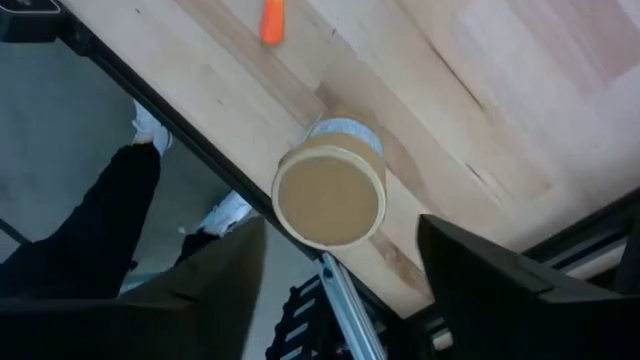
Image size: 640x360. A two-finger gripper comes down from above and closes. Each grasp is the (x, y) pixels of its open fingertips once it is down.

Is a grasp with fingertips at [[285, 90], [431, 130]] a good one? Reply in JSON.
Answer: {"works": false, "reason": "slips"}

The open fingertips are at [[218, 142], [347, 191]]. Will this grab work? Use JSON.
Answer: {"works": false, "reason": "finger_hits_object"}

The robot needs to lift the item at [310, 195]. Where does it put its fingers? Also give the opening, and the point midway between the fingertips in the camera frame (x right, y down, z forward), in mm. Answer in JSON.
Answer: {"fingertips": [[270, 156], [402, 199]], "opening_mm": 81, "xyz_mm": [10, 0, 191]}

